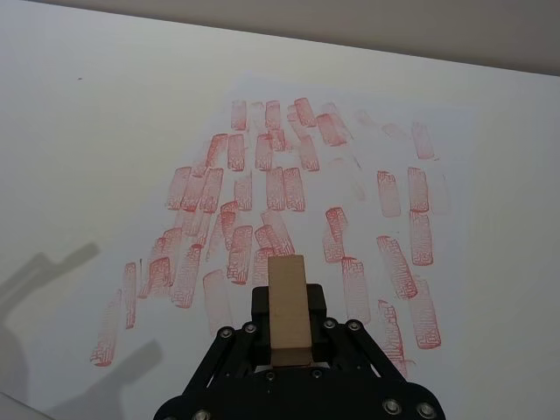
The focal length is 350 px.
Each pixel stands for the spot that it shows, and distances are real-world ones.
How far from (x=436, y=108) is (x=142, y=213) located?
0.215 m

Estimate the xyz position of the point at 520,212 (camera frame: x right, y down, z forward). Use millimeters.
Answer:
(142, 1, 201)

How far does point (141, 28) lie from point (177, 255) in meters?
0.254

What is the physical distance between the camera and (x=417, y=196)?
214 millimetres

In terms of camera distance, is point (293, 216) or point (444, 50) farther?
point (444, 50)

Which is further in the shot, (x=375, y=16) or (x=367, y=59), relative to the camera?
(x=375, y=16)

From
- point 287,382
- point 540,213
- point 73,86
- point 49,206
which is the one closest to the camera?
point 287,382

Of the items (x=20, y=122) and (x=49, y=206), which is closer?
(x=49, y=206)

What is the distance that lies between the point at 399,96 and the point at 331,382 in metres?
0.212

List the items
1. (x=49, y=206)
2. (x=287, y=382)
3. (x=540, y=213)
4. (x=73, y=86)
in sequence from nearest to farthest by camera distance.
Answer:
(x=287, y=382)
(x=540, y=213)
(x=49, y=206)
(x=73, y=86)

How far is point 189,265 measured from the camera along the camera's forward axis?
0.666 ft

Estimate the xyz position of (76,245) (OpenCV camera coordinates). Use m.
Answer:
(-0.129, 0.022, 0.218)

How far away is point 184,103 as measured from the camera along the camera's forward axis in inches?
10.99

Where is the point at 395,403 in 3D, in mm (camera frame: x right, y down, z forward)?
(35, 57, 101)

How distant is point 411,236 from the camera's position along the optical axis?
20.1 centimetres

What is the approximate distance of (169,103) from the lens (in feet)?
0.922

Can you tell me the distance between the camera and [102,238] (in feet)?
0.719

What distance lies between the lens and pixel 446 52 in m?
0.279

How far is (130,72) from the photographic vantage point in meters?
0.306

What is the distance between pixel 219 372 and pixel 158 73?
26.2 centimetres

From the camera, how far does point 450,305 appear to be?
178mm

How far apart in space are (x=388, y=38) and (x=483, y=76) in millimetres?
87

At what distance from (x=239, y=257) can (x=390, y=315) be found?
8.9 cm
